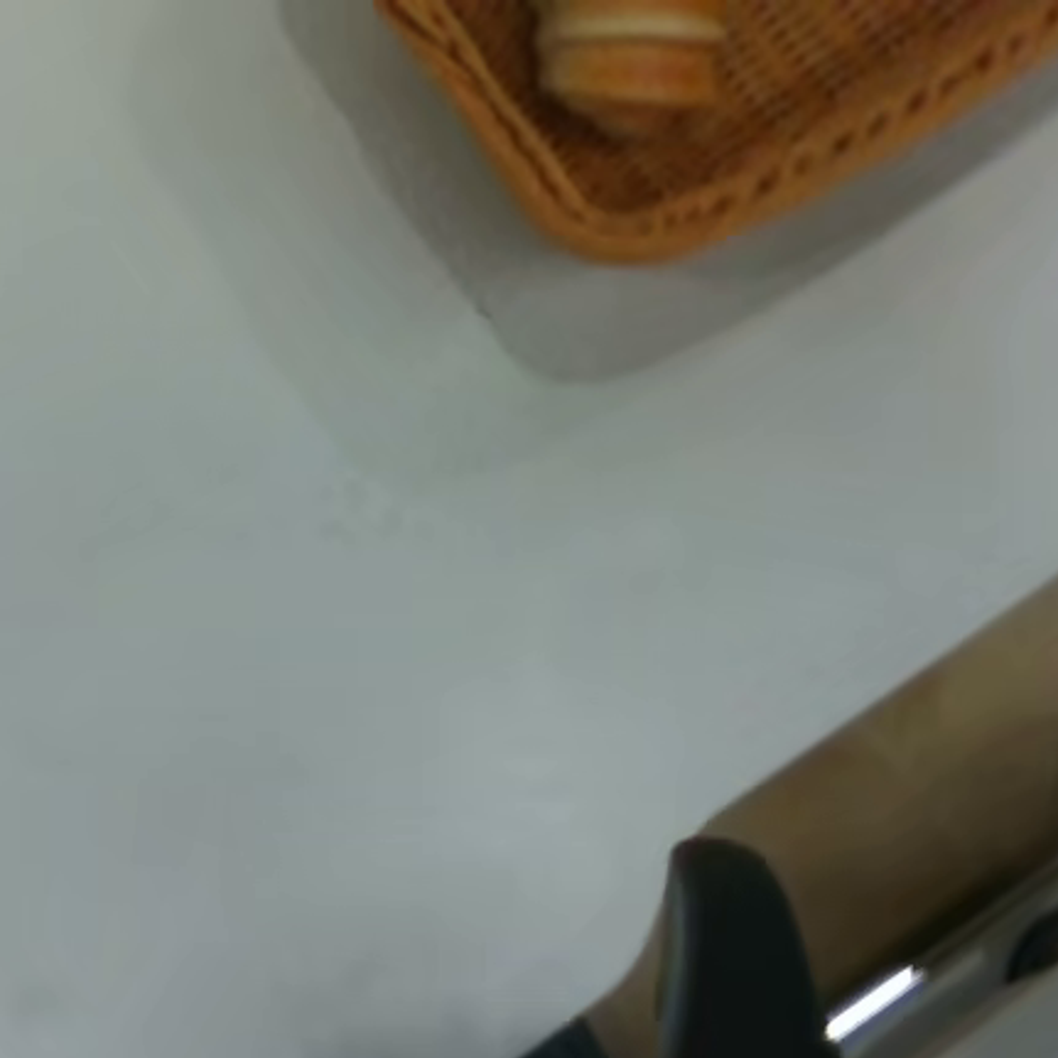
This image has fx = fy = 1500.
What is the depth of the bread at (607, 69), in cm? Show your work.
Physical span ≈ 5.5 cm
Opposite edges: (538, 69), (715, 69)
Span in the image = 715 - 538 = 177 px
Distance from the camera = focal length * physical span / span in the image = 1500 * 5.5 / 177 = 46.6 cm
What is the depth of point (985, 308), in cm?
50.0
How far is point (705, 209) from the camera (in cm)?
40.7
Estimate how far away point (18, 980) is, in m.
0.459
